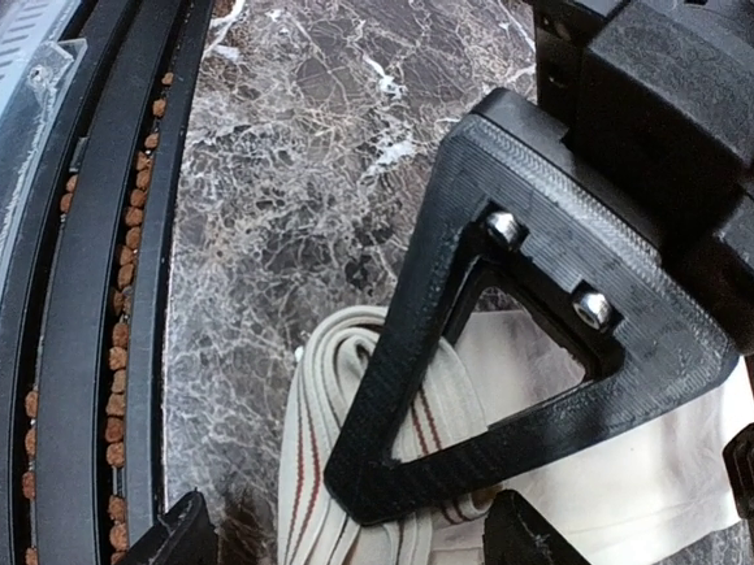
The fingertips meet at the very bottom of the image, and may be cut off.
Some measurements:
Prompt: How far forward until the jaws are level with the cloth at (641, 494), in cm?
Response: Roughly 2.2 cm.

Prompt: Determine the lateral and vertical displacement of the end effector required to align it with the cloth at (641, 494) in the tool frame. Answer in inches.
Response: 4.0 in right / 0.9 in down.

